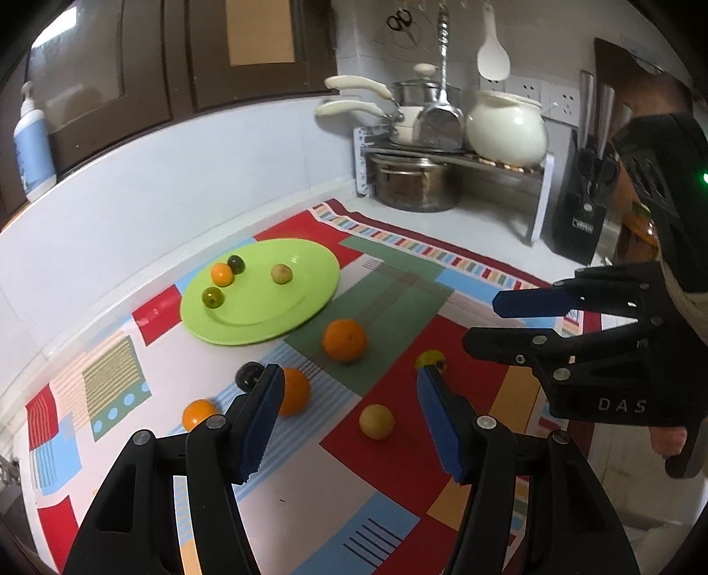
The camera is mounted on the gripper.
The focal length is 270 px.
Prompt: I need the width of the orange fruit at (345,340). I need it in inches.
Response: about 1.6 in

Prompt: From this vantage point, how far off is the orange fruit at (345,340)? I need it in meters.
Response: about 0.238 m

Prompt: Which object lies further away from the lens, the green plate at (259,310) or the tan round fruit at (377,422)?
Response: the green plate

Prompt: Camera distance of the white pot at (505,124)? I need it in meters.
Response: about 0.312 m

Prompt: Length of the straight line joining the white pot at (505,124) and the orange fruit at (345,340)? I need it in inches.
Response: about 16.0 in

